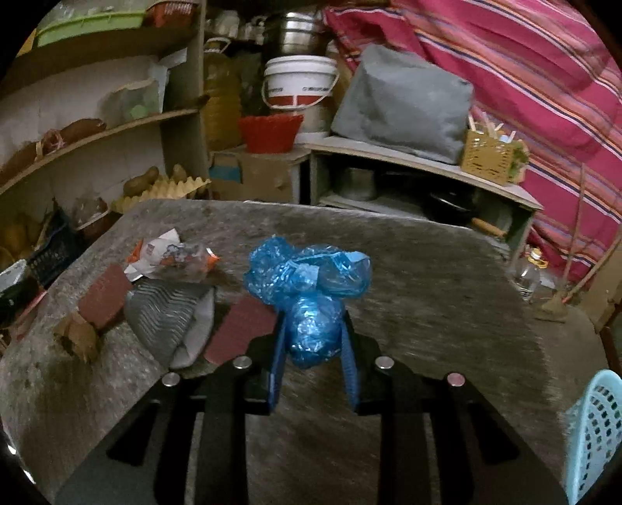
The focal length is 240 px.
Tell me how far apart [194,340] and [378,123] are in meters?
0.799

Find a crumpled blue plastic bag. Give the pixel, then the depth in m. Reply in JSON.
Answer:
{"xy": [306, 287], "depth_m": 0.119}

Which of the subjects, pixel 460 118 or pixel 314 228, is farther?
pixel 460 118

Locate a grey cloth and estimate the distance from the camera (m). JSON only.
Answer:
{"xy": [170, 314], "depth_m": 0.166}

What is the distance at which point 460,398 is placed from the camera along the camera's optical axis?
0.052 meters

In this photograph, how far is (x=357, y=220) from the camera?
37.0cm

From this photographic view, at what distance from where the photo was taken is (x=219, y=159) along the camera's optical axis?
2.377 ft

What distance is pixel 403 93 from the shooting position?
56.6 cm

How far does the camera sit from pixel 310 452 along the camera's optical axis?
0.121 meters

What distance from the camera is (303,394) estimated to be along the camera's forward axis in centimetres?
16.0

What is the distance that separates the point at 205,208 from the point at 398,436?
16.72 inches

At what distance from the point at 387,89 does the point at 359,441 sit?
0.816 metres

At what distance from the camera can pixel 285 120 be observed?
2.160 ft

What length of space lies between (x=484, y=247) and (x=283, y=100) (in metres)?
0.836

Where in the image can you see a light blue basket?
(595,427)

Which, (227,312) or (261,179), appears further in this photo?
(261,179)

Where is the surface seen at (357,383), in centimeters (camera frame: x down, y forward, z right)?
(4.2, 6.9, 1.5)

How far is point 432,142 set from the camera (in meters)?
0.602

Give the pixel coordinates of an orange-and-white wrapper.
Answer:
[170,252]

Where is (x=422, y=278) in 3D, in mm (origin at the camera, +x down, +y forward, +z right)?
(28, 267, 134)

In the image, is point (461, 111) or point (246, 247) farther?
point (461, 111)
